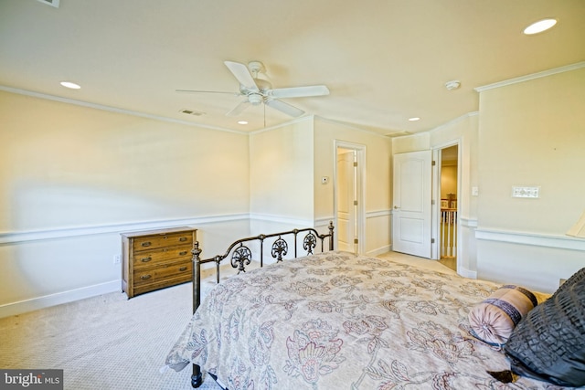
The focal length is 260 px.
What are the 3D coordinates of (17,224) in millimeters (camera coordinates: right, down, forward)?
(-3021, 322, 2822)

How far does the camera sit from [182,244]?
12.0 feet

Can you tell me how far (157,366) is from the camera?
1.98 metres

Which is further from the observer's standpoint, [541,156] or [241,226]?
[241,226]

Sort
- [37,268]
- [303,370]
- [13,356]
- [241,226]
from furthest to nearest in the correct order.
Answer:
1. [241,226]
2. [37,268]
3. [13,356]
4. [303,370]

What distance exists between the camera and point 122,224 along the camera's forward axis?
11.5 feet

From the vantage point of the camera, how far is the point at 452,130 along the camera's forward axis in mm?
4145

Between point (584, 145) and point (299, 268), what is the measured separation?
263 centimetres

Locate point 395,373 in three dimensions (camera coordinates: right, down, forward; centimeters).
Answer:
(37, 63, 91)

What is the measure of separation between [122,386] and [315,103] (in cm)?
322

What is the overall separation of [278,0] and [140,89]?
2.03 meters

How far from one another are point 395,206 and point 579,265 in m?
3.11

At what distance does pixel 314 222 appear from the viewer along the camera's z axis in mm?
3820

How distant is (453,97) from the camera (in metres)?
3.00

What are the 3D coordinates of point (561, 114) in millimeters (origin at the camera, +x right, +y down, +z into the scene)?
(2379, -711, 2268)

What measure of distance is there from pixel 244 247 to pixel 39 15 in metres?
2.01

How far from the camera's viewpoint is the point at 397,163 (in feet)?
17.1

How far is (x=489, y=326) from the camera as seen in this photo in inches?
42.3

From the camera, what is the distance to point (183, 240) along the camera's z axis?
3.65 m

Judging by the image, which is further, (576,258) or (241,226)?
(241,226)

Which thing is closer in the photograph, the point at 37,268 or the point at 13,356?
the point at 13,356

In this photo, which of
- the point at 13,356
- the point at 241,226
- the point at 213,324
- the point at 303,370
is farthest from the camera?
the point at 241,226

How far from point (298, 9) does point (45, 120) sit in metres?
3.23
